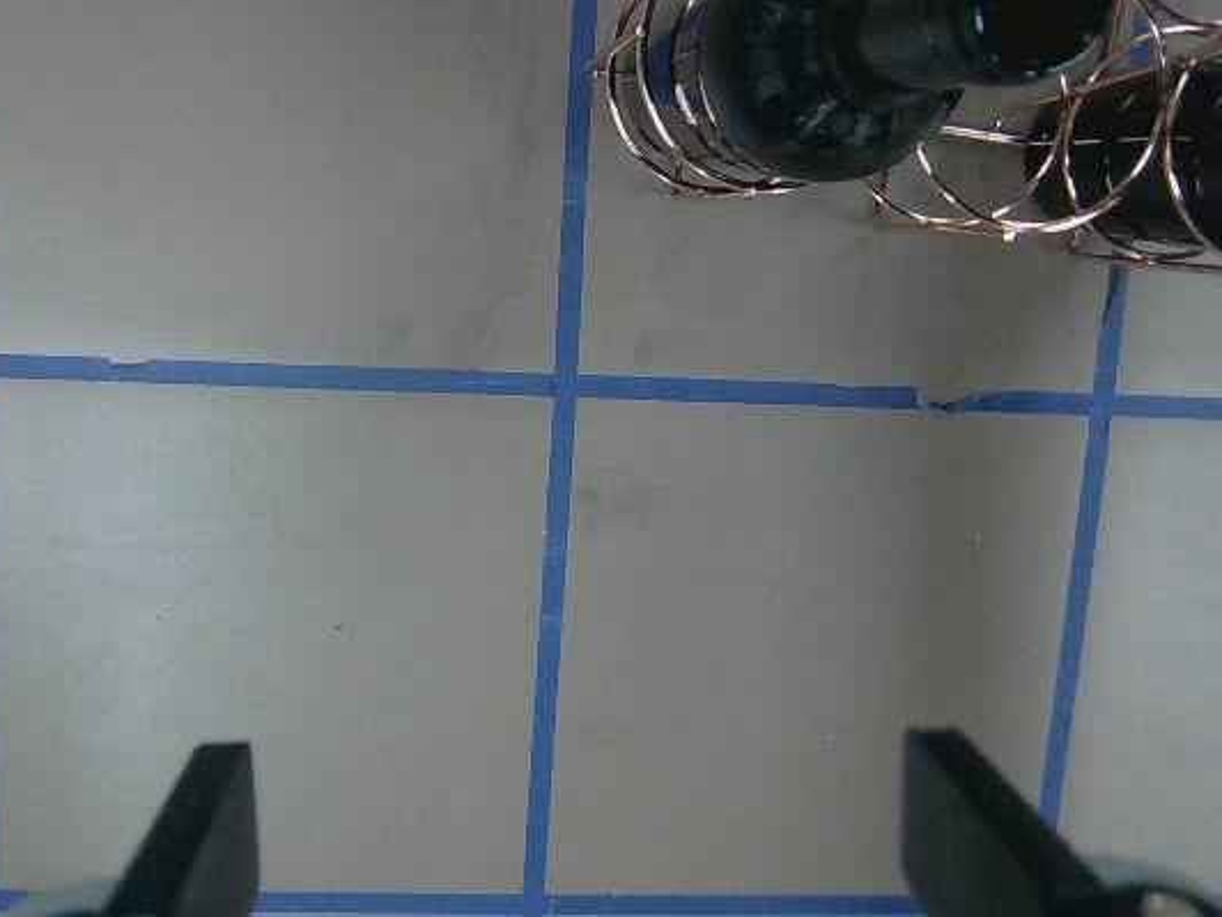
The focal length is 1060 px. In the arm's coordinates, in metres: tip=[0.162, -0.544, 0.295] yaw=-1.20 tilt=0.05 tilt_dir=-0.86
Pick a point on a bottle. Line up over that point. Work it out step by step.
Bottle: pixel (841, 37)
Spot straight below the gripper: (489, 451)
Error right in the image ≈ 0.077 m
Error up in the image ≈ 0.129 m
Image right, in the arm's axes = (cos(yaw), sin(yaw)) = (cos(-1.20), sin(-1.20)) = (0.362, -0.932)
Image up, in the arm's axes = (-sin(yaw), cos(yaw)) = (0.932, 0.362)
Move = error right × image right + error up × image up = 0.077 × (0.362, -0.932) + 0.129 × (0.932, 0.362) = (0.148, -0.025) m
Target = tip + move = (0.162, -0.544) + (0.148, -0.025) = (0.310, -0.569) m
Distance to move = √(0.148² + (-0.025)²) = 0.150 m
Lined up before the move (within 0.02 m)? 0.150 ≥ 0.02, so no
